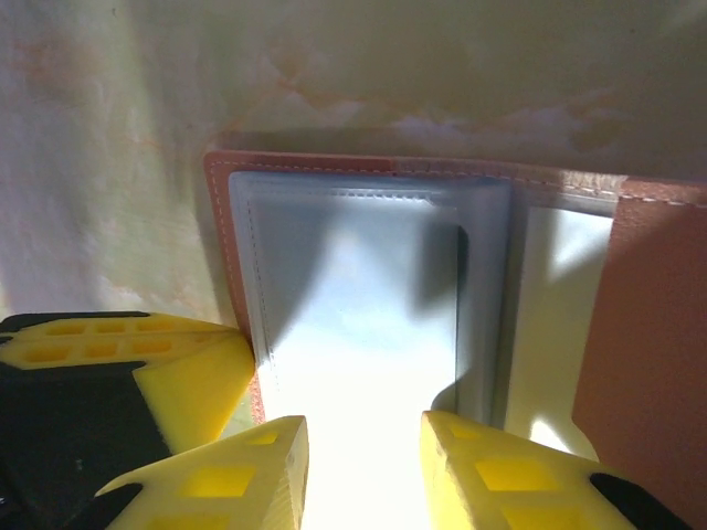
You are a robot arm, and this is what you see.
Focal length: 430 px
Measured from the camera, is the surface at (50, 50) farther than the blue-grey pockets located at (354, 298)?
Yes
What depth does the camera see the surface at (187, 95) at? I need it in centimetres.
12.4 cm.
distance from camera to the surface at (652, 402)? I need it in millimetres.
I'd say 76 mm.
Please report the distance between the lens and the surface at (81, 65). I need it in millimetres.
It's 150 mm away.
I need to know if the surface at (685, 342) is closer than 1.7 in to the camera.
No
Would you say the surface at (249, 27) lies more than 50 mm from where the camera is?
Yes
